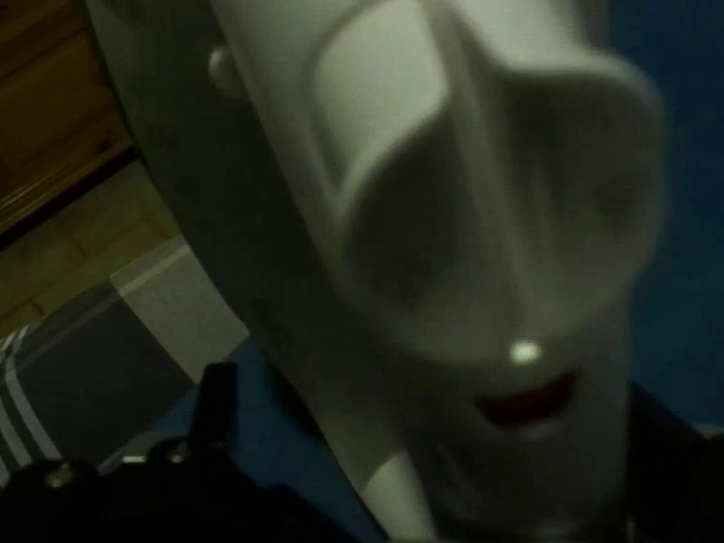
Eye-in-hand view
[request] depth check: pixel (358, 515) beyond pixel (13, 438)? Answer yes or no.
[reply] no
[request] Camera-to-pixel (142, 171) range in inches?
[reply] approx. 62.8 inches
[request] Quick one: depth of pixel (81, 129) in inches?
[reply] approx. 59.9 inches
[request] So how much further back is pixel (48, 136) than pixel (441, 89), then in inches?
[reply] approx. 55.4 inches
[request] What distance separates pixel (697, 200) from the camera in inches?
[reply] approx. 9.7 inches
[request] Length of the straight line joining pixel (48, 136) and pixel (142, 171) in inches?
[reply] approx. 8.6 inches
